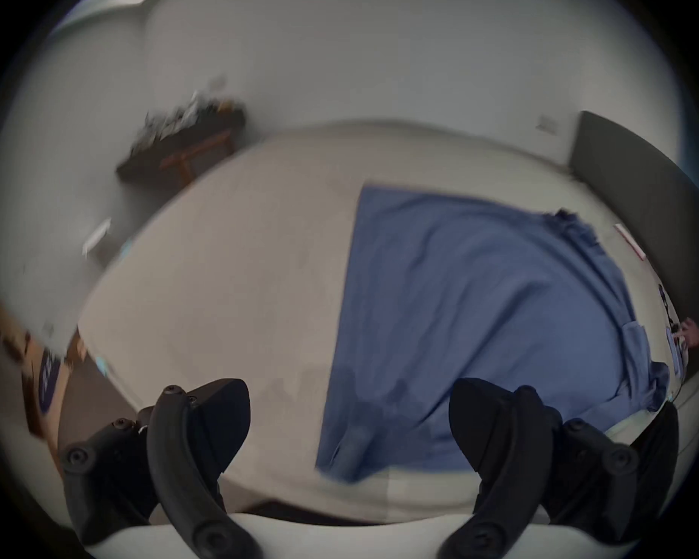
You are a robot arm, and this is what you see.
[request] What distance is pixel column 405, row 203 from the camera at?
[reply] 0.397 m
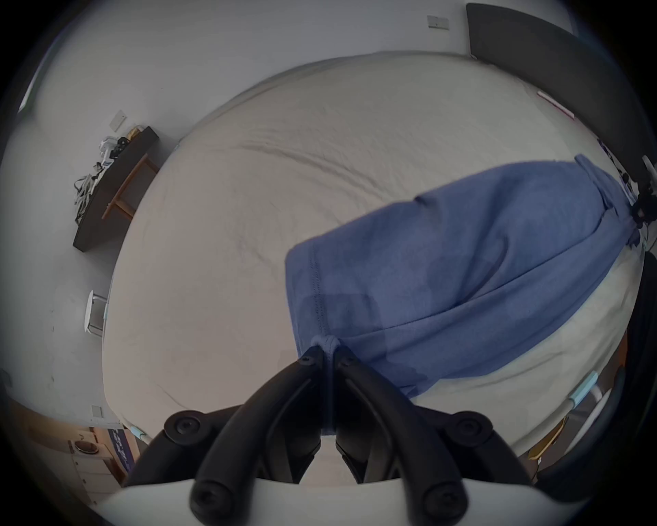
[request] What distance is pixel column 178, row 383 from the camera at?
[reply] 0.156 m
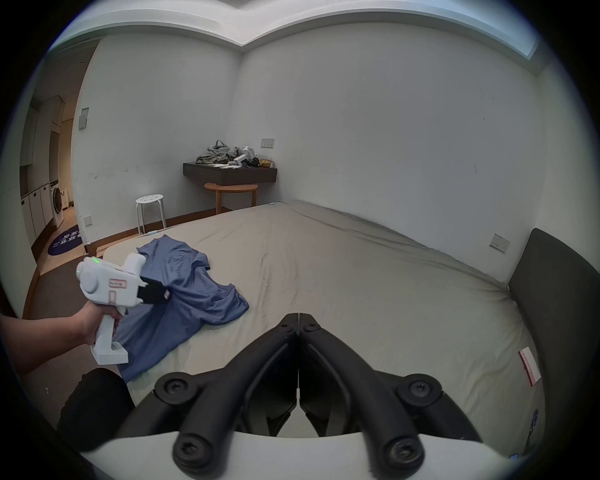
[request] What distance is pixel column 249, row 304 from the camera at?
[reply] 0.454 m
